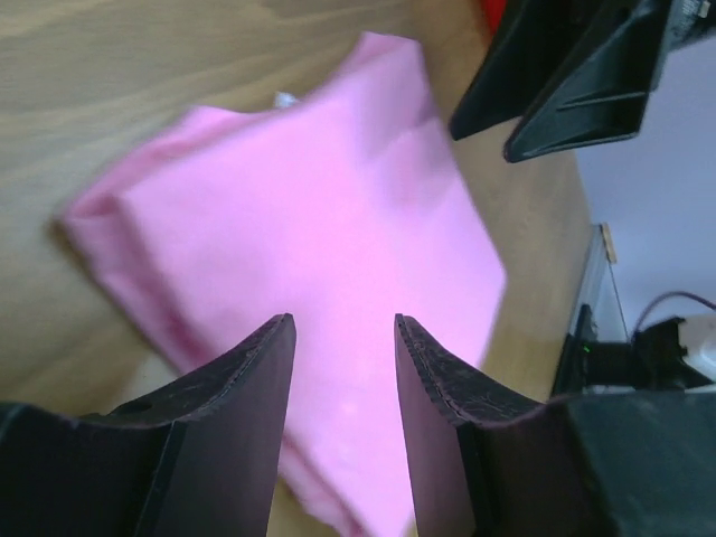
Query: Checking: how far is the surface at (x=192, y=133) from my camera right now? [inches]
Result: 7.2 in.
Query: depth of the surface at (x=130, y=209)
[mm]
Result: 151 mm.
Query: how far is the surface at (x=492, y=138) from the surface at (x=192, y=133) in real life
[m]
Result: 0.355 m.
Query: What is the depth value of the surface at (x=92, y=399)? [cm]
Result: 15.2 cm.
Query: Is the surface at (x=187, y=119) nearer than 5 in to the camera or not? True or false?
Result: False.
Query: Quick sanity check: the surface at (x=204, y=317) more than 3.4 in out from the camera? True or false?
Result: True.
